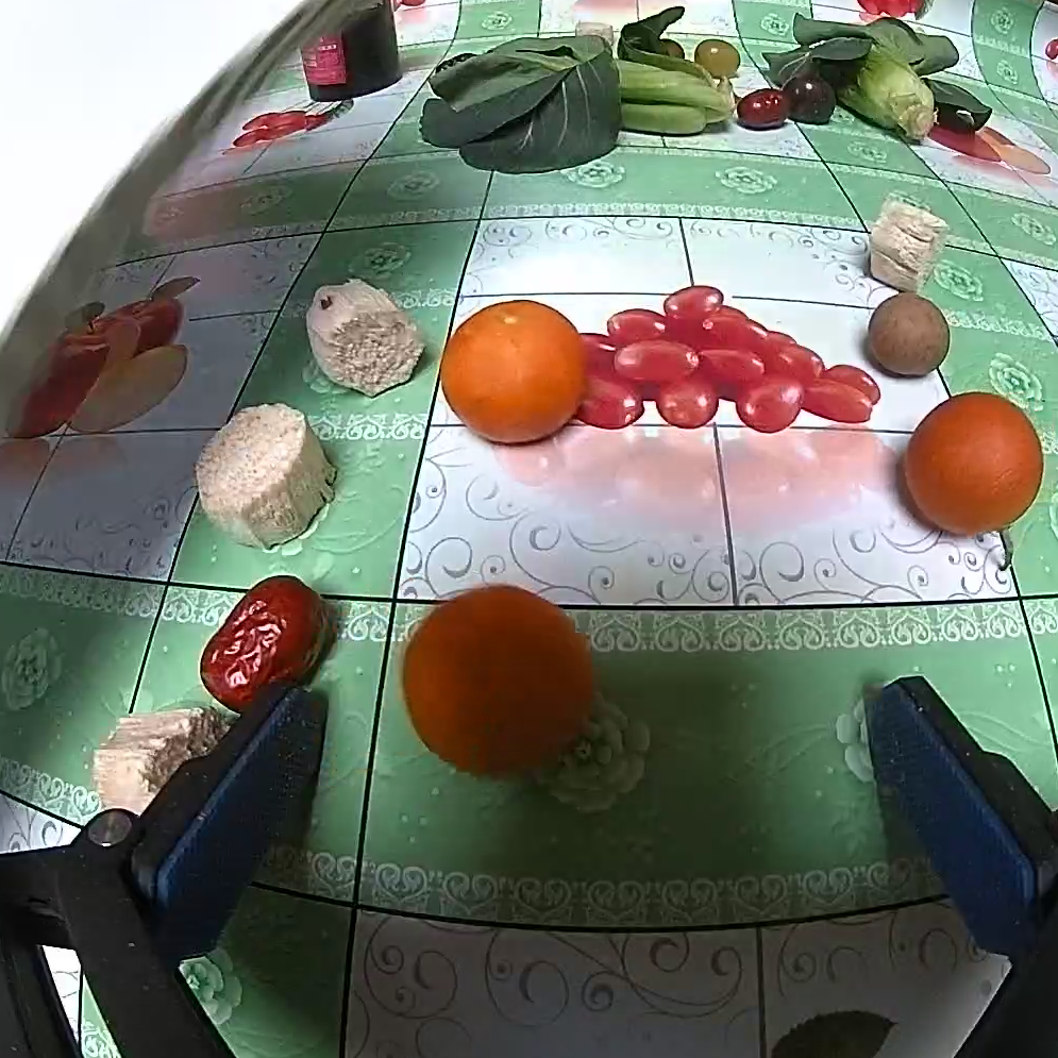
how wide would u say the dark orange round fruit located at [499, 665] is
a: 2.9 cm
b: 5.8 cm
a
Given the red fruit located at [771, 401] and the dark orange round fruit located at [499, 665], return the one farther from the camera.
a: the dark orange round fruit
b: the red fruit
b
